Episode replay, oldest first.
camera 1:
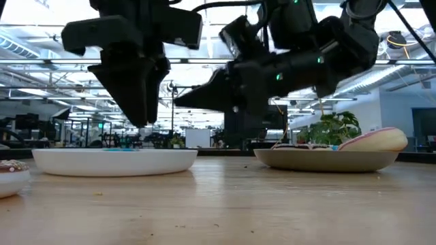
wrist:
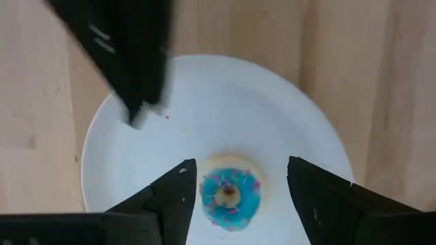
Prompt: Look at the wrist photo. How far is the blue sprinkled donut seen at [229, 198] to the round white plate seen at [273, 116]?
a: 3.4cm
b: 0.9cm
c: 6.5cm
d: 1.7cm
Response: c: 6.5cm

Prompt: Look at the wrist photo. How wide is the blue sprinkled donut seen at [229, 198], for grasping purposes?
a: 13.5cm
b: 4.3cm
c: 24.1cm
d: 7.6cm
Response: b: 4.3cm

